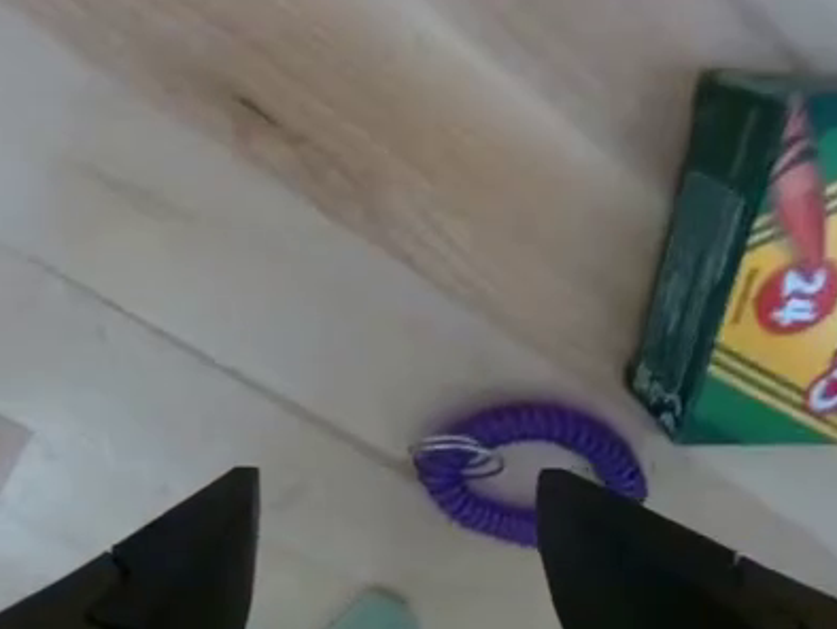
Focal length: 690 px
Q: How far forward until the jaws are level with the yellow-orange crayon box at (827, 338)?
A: Something like 1.3in.
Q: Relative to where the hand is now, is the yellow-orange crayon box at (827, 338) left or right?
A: For the yellow-orange crayon box at (827, 338), it's right.
